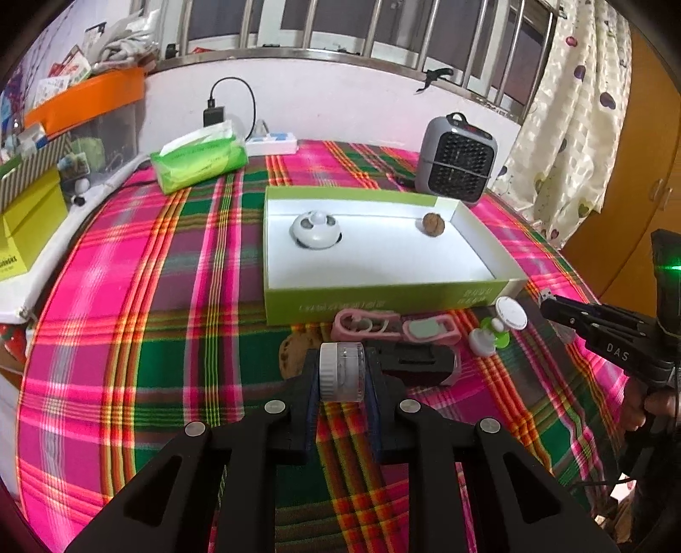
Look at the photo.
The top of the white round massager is 0.9 inches above the work surface.
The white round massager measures 1.8 inches across.
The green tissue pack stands 2.4 inches high.
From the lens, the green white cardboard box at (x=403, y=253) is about 10.1 inches away.
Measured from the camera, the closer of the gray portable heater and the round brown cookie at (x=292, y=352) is the round brown cookie.
